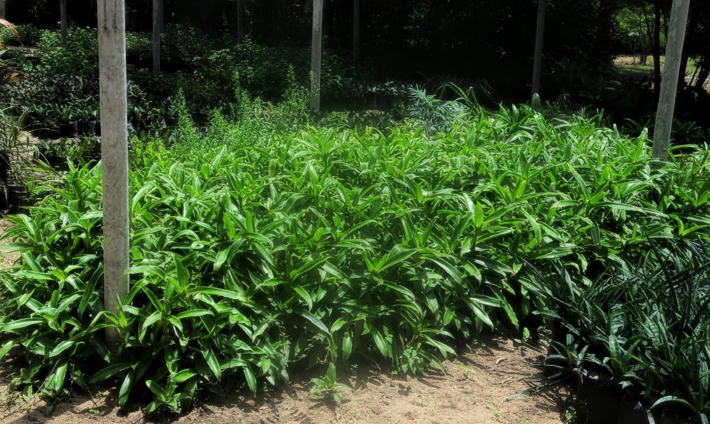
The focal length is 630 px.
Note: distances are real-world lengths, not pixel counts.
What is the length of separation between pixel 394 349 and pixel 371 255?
476 millimetres

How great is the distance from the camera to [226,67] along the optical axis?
34.6ft

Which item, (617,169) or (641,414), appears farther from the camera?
(617,169)

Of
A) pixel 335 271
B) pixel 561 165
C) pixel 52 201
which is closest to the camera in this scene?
pixel 335 271

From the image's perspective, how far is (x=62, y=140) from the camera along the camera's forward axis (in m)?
6.12

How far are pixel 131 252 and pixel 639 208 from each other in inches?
115

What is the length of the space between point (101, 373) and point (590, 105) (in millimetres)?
6918

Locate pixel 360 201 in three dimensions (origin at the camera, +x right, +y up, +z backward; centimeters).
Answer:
(3, 6, -364)

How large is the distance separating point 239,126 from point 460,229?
2.55 m

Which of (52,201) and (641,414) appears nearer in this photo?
(641,414)

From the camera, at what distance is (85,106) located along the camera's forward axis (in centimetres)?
778

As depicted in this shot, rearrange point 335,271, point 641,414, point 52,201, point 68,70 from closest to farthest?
point 641,414
point 335,271
point 52,201
point 68,70

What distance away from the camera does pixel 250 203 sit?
338cm

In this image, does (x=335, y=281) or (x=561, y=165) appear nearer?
(x=335, y=281)

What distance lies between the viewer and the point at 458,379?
10.0ft

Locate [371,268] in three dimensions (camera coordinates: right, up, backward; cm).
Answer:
(8, -28, -308)

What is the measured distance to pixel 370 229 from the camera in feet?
11.4

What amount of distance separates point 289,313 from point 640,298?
1.71m

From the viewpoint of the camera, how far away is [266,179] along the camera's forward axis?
12.3 ft

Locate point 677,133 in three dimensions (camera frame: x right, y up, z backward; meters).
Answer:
(3.64, 0.89, -7.11)

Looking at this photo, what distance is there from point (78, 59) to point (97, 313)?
8392 millimetres

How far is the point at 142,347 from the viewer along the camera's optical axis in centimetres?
285

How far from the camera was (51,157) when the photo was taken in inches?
233
